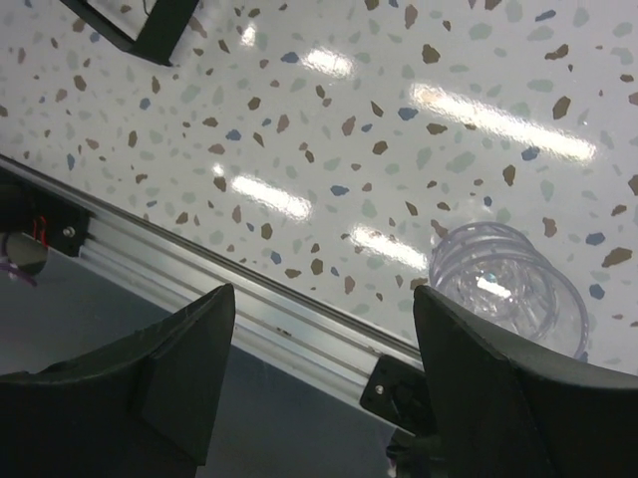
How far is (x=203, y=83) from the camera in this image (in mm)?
435

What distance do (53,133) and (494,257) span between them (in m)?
0.556

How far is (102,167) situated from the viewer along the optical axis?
49.2 cm

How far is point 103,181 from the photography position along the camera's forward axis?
49.5 centimetres

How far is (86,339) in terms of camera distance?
0.547 meters

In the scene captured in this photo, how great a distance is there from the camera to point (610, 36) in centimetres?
33.1

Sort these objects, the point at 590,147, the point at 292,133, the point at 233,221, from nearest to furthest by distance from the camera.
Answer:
the point at 590,147 < the point at 292,133 < the point at 233,221

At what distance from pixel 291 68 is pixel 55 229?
1.238ft

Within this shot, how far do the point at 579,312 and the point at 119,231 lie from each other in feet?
1.751

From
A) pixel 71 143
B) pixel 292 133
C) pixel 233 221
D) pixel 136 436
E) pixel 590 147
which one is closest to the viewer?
pixel 136 436

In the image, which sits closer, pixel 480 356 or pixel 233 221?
pixel 480 356

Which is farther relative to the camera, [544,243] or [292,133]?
[292,133]

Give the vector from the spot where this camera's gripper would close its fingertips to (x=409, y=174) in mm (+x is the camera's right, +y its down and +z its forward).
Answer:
(84, -89, 247)

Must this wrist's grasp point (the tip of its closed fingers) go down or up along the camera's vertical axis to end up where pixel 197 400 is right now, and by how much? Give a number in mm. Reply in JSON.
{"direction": "down", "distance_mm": 24}

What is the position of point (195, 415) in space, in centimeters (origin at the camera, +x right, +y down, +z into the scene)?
(-3.5, 4.5, 10.3)

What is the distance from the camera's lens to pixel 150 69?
0.449 meters

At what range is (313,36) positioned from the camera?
1.295 feet

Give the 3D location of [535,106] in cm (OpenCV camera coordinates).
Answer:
(19.1, -12.7, 35.5)

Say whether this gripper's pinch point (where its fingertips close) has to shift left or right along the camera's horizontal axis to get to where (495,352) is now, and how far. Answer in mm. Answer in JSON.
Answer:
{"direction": "right", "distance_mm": 37}

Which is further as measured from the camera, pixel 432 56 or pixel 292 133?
pixel 292 133

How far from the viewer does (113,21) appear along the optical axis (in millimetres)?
449

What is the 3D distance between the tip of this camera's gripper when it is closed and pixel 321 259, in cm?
28.8

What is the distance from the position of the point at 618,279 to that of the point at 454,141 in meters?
0.201

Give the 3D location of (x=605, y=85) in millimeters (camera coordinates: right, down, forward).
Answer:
(243, -140, 338)

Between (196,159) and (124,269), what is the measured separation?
7.12 inches

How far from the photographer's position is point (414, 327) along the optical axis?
0.424 metres

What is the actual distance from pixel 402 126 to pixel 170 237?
0.996 feet
